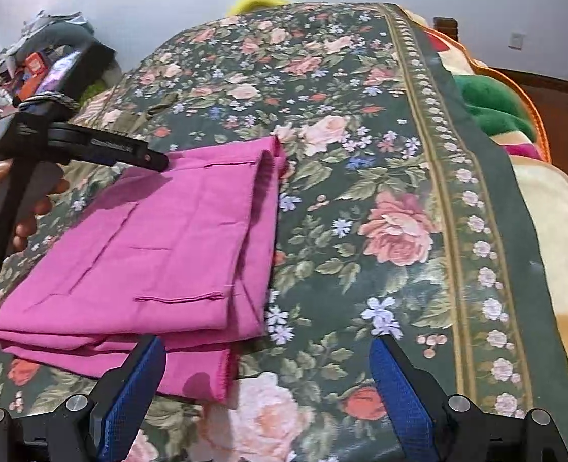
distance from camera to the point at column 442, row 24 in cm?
About 65.6 centimetres.

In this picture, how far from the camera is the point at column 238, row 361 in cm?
About 15.3 centimetres.

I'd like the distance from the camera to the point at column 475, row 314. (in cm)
About 13.7 centimetres.

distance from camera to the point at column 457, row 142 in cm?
About 22.8 centimetres.

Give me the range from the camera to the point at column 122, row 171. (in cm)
About 34.8 centimetres.

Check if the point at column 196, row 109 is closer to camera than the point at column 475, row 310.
No.

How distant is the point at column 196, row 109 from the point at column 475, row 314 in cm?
About 38.7 centimetres.

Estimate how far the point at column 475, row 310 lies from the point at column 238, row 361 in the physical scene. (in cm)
About 12.9 centimetres.

